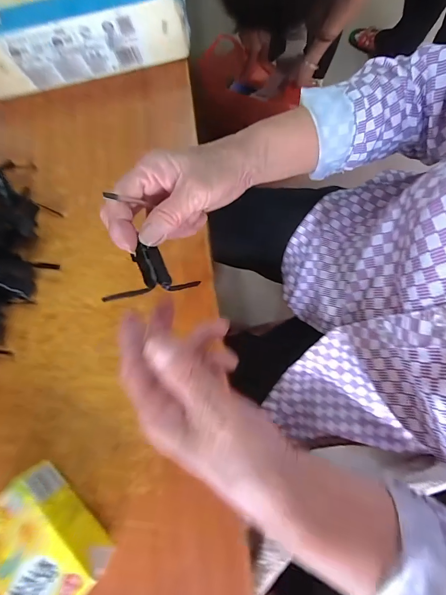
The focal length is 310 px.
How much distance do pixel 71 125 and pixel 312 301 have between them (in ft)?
1.356

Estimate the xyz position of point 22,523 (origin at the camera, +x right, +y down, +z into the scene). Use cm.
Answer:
(-17.2, 18.6, 31.3)

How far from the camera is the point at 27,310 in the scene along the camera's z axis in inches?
14.78

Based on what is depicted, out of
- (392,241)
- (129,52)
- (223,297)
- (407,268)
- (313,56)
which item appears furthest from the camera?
(223,297)

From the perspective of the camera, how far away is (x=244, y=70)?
790mm

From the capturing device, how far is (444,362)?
0.216m

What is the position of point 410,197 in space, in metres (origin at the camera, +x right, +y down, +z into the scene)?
(0.163, -0.091, 0.256)

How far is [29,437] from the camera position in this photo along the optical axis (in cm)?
36.4

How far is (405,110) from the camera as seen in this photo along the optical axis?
27.0cm

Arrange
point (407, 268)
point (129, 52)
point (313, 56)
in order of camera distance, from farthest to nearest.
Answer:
point (313, 56) → point (129, 52) → point (407, 268)

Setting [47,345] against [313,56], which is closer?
[47,345]

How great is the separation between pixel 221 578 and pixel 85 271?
1.267 feet

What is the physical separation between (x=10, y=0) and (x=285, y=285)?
514 millimetres

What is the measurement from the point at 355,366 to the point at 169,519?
9.93 inches

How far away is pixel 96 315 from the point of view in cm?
37.3

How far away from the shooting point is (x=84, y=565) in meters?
0.310

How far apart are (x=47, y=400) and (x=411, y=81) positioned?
1.597ft

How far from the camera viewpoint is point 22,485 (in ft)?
1.022

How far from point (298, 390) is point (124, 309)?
0.248 meters

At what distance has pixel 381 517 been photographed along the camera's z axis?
0.242m

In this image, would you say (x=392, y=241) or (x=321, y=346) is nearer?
(x=392, y=241)

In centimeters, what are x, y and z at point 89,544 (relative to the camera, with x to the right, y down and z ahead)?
(-11.9, 21.3, 32.7)

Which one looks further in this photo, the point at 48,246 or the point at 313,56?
the point at 313,56
